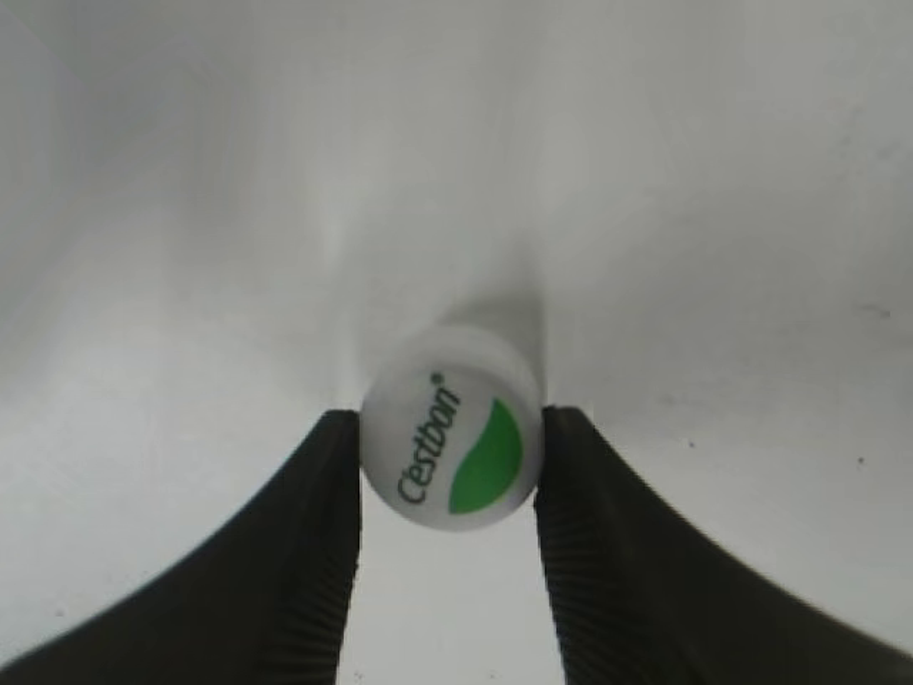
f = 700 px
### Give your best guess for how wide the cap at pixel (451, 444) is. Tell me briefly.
That'd be about 3.0 centimetres.

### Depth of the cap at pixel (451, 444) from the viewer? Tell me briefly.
The depth is 11.3 centimetres.

